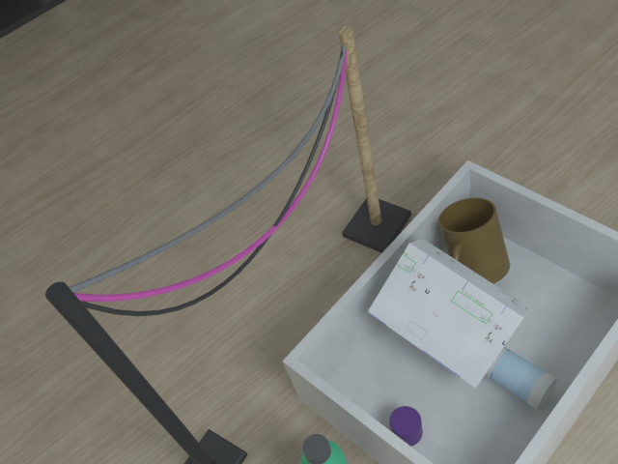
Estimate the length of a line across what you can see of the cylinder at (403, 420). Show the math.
Real span: about 4.5 cm
Opposite edges: (392, 412), (421, 434)
Apparent span = sqrt((421 - 392)^2 + (434 - 412)^2) = 36 px
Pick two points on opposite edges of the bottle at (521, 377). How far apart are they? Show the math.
Real span: about 4.4 cm
Opposite edges: (512, 393), (530, 364)
Apparent span = sqrt((530 - 512)^2 + (393 - 364)^2) = 34 px
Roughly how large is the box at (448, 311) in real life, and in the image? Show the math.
Real span: about 16.1 cm
Opposite edges: (391, 273), (502, 348)
Apparent span = sqrt((502 - 391)^2 + (348 - 273)^2) = 134 px
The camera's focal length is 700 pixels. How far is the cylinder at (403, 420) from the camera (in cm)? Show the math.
Distance from the camera = focal length * real span / apparent span = 700 * 4.5 / 36 = 87.5 cm
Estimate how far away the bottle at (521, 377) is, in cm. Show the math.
Distance from the camera = focal length * real span / apparent span = 700 * 4.4 / 34 = 90.6 cm
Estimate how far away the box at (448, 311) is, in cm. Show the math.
Distance from the camera = focal length * real span / apparent span = 700 * 16.1 / 134 = 84.1 cm
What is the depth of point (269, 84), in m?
1.372
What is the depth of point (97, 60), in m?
1.521
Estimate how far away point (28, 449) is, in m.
0.991
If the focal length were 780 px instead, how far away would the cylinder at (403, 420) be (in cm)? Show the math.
Distance from the camera = focal length * real span / apparent span = 780 * 4.5 / 36 = 97.5 cm
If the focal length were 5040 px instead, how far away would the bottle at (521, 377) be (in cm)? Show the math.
Distance from the camera = focal length * real span / apparent span = 5040 * 4.4 / 34 = 652.2 cm
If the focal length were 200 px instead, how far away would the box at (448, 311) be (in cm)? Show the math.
Distance from the camera = focal length * real span / apparent span = 200 * 16.1 / 134 = 24.0 cm
